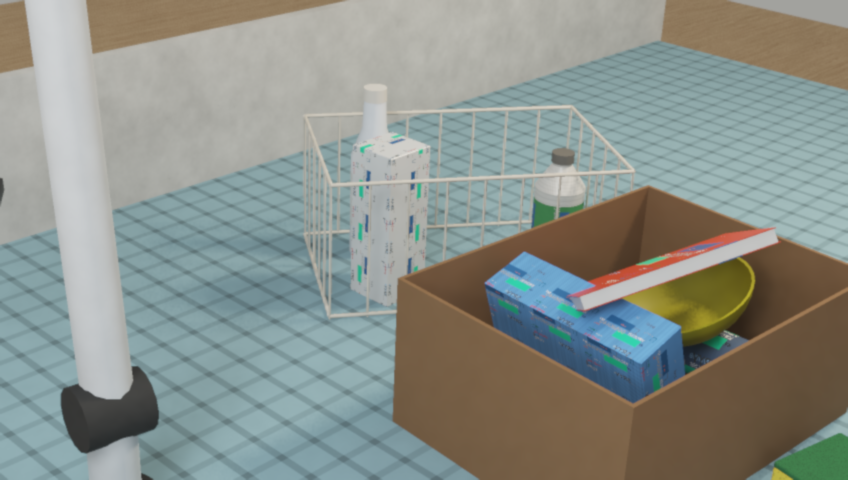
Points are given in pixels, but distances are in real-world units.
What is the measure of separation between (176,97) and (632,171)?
0.68 m

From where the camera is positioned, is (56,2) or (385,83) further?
(385,83)

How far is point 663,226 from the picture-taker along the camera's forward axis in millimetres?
1460

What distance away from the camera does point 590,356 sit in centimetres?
118.9

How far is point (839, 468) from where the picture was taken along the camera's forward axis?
119.9 centimetres

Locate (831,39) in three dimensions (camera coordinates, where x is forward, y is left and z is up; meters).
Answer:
(5.488, -1.830, 0.901)

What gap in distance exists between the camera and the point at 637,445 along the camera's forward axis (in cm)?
104.7

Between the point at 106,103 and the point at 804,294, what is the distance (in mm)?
952

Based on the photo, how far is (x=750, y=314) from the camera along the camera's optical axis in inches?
55.05

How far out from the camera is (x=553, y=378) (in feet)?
3.56

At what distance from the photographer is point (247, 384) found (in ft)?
4.41

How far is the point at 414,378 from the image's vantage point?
1241 millimetres

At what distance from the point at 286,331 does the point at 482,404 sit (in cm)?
36.2

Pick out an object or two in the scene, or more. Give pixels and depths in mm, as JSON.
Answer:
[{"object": "box", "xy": [388, 213], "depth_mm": 1464}]

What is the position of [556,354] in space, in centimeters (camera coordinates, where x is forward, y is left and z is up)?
(123.6, -13.4, -11.6)

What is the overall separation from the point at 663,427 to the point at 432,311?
9.97 inches

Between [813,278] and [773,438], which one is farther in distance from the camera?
[813,278]

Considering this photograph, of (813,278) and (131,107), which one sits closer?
(813,278)
